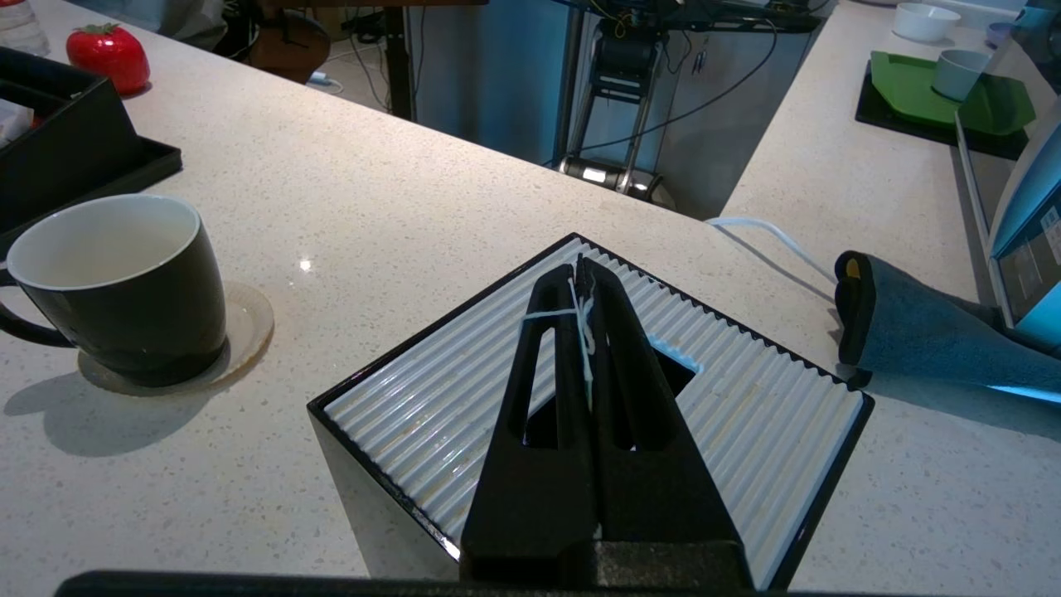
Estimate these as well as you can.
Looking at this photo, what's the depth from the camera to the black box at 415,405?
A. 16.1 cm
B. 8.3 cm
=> A. 16.1 cm
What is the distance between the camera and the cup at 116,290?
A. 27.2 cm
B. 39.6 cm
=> A. 27.2 cm
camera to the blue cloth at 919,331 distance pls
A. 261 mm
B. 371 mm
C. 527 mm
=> B. 371 mm
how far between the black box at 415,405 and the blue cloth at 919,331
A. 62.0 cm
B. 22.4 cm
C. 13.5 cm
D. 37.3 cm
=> D. 37.3 cm
